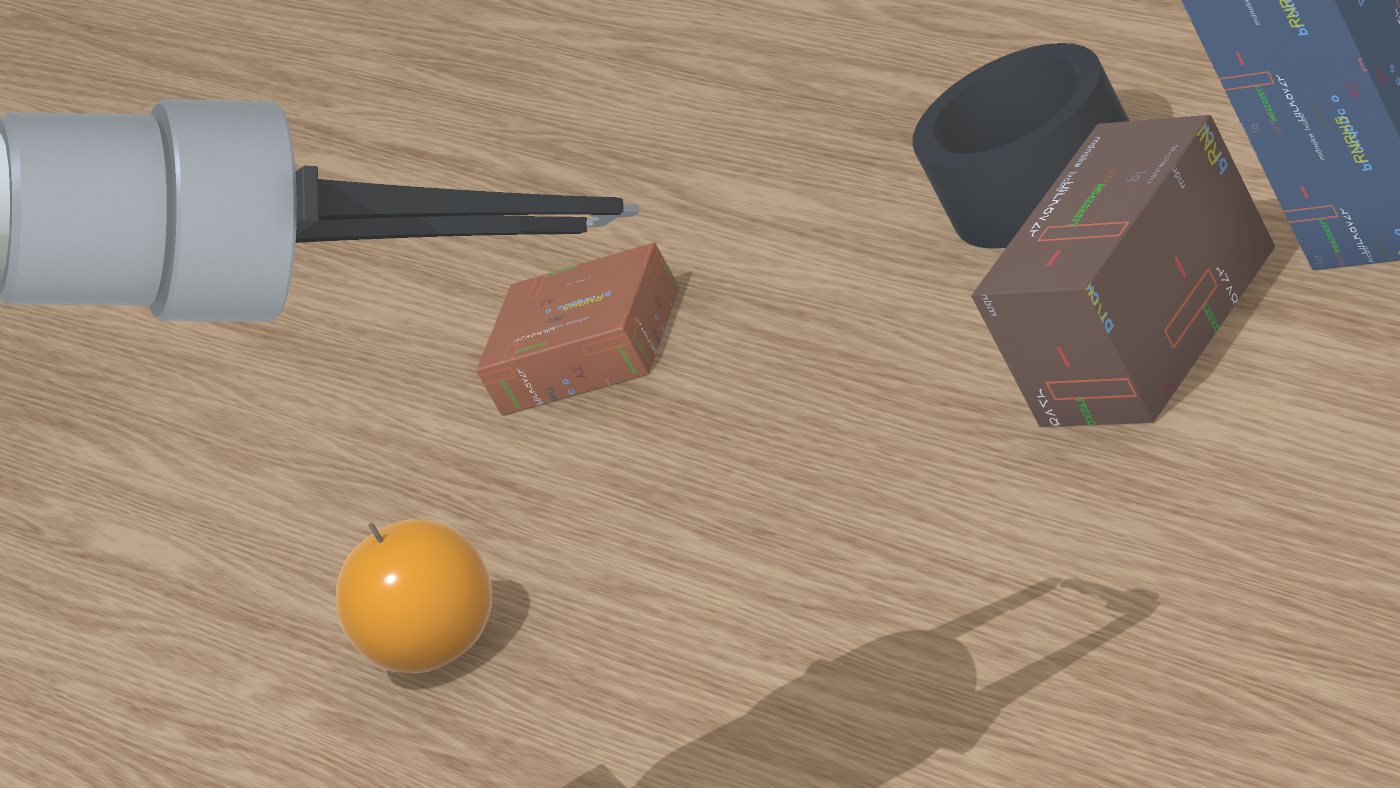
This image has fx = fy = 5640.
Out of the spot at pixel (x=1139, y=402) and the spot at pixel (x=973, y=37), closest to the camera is the spot at pixel (x=1139, y=402).
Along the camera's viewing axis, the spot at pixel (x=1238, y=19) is 2.4 m out.
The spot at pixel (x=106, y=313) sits 3.0 m from the camera.
